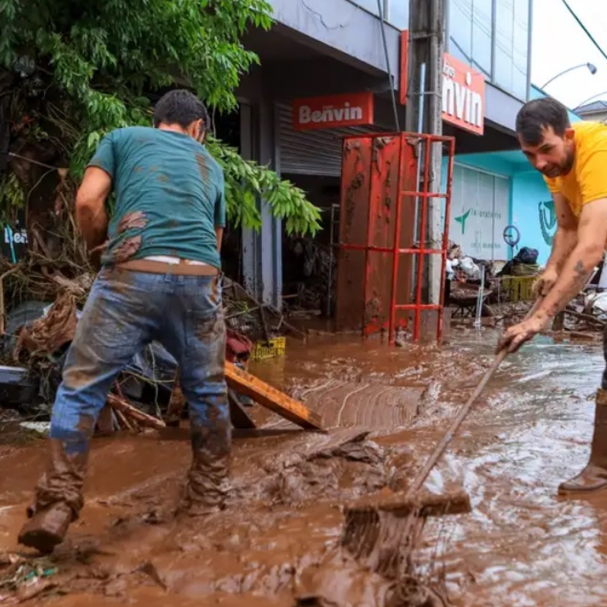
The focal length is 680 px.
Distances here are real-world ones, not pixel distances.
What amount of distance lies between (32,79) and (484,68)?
36.8 ft

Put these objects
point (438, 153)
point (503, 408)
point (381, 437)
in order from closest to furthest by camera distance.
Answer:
point (381, 437) → point (503, 408) → point (438, 153)

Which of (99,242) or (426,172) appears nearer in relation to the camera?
(99,242)

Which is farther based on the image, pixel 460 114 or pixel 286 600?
pixel 460 114

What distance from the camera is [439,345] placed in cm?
807

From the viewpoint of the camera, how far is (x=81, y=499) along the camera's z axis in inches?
99.0

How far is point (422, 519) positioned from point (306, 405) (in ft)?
9.29

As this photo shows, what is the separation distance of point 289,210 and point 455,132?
1120 centimetres

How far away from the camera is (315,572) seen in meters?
2.26

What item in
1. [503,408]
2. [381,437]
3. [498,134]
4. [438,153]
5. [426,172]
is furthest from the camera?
[498,134]

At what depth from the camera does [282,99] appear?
10.6 metres

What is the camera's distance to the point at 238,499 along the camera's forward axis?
3029mm

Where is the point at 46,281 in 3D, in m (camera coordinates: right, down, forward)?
(-1.97, -0.17, 5.19)

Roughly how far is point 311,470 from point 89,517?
104 cm

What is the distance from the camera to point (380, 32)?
9.90 meters

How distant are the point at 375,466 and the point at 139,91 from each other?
401 centimetres

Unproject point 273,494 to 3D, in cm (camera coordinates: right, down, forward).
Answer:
(-13, 87, 309)

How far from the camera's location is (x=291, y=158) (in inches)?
459

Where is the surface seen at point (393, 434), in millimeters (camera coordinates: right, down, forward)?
(557, 815, 4211)

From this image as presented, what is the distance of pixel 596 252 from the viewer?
2.93 meters

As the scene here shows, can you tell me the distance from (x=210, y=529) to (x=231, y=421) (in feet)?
4.71

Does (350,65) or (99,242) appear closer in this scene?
(99,242)

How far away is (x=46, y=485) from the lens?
2.46 m
